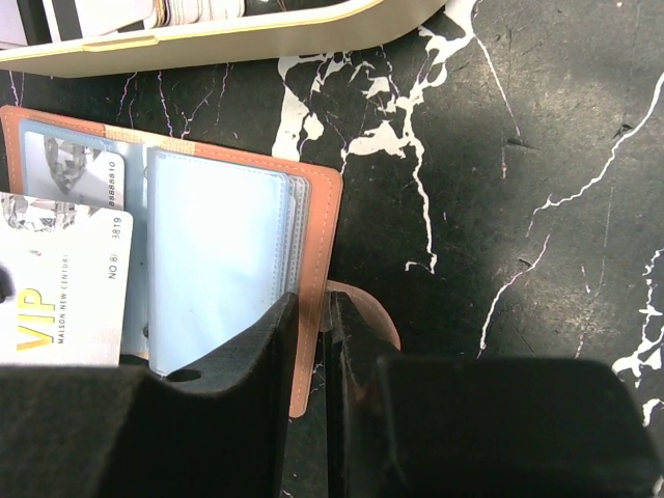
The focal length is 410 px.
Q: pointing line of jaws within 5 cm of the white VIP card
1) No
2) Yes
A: 1)
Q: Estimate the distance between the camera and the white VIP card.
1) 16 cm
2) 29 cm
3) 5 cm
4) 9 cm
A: 1)
